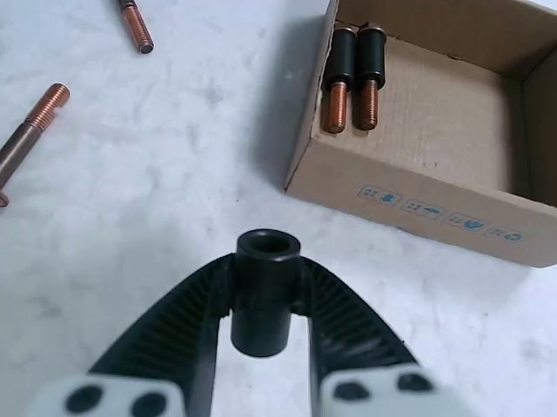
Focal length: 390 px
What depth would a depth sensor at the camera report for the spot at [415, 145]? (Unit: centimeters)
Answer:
23.6 centimeters
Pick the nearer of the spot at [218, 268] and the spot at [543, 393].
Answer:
the spot at [218, 268]
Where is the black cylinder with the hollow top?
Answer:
It is between the two black fingers of the gripper.
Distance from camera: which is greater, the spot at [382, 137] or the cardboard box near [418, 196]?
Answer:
the spot at [382, 137]
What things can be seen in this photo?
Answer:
Gripper, black tube, box, threaded copper-coloured rods, white surface
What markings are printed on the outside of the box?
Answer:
A row of small blue symbols is printed on its side.
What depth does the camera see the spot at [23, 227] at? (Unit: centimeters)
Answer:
17.4 centimeters
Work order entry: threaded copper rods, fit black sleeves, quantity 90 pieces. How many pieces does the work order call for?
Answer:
The work order calls for 90 pieces.
